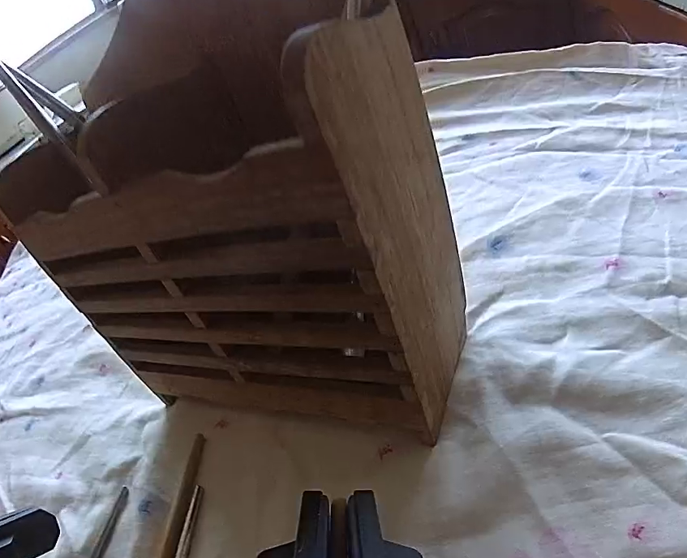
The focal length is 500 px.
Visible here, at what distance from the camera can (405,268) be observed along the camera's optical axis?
0.454 ft

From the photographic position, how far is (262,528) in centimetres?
16.2

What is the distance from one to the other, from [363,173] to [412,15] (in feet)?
3.492

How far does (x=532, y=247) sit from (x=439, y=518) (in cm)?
13.8

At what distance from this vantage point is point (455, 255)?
0.185 meters

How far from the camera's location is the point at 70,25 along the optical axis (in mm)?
1678

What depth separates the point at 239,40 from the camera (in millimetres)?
152

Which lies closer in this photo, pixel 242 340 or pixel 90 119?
pixel 90 119

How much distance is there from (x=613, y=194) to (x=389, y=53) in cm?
17.7

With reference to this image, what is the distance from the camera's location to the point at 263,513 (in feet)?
0.547

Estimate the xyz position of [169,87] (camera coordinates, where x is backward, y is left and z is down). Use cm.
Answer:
(-14.7, 5.4, -6.4)

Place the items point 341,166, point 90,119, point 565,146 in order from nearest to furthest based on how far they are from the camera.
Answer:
point 341,166 → point 90,119 → point 565,146

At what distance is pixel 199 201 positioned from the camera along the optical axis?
124 millimetres

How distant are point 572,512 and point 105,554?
0.183 metres

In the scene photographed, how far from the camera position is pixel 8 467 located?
0.772ft

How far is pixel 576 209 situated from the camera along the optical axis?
24.1 centimetres

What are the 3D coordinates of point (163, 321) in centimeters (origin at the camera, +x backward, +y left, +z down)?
(-17.8, 6.7, 1.4)

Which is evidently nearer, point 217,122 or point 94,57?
point 217,122

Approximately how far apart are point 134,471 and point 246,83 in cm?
17.1

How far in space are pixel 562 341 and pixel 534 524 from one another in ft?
0.249

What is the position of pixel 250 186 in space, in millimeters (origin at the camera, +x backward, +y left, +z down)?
(-116, 22, -22)

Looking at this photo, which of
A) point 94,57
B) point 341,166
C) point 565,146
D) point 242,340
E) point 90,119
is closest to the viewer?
point 341,166

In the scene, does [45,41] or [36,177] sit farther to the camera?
[45,41]
